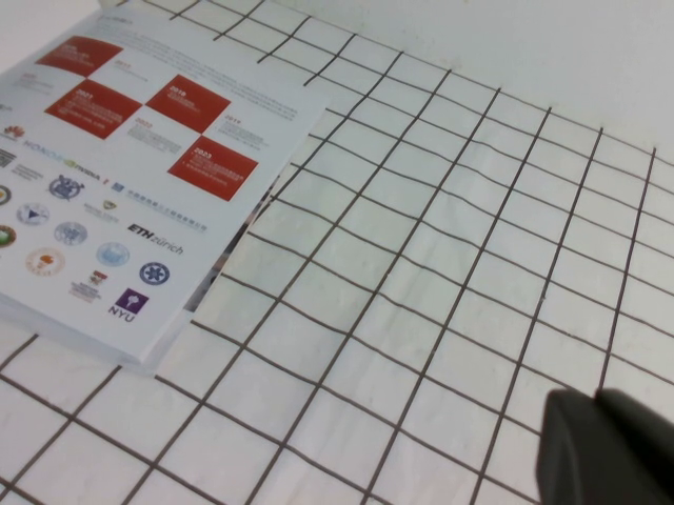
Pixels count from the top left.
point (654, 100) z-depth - 53 cm
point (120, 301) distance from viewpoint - 35 cm
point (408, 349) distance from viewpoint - 37 cm
